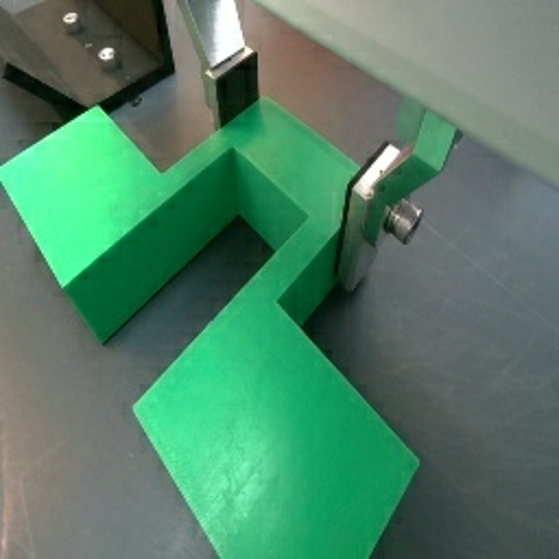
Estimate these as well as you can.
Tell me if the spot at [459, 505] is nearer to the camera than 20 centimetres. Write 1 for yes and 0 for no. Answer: 1
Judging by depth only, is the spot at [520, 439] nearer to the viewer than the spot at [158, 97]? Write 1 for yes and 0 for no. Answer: 1
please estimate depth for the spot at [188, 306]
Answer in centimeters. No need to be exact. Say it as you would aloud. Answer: Fourteen centimetres
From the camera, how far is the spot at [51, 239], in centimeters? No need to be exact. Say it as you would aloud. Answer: Thirteen centimetres
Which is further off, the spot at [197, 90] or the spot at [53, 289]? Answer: The spot at [197, 90]
